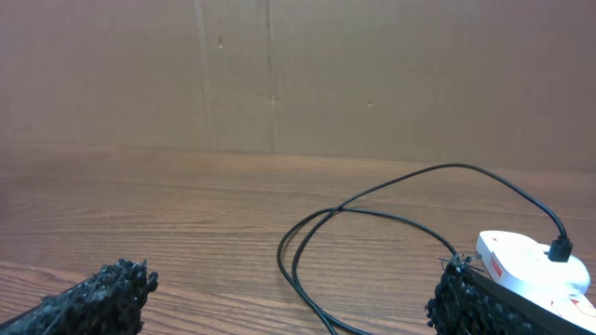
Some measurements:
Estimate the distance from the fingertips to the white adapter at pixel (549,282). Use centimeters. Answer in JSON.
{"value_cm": 27.8}
